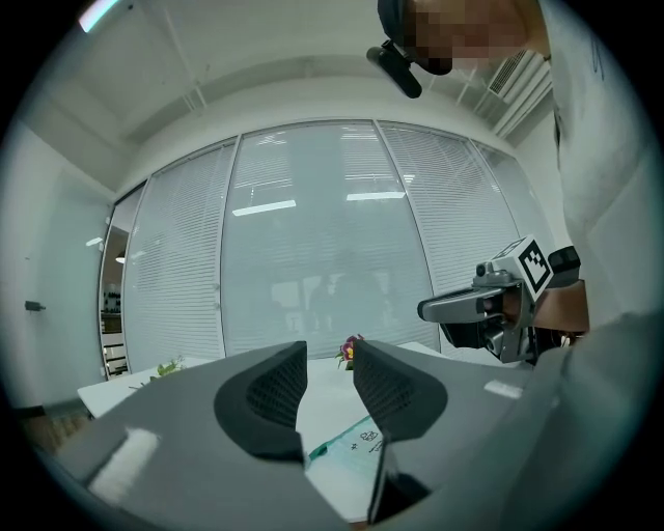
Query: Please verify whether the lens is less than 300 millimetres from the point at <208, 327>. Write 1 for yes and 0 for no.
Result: 0
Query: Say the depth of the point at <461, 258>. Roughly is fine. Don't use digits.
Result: Seven hundred fifty millimetres.
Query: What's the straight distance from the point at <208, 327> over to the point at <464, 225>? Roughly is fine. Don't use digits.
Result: One thousand five hundred eighty-four millimetres.
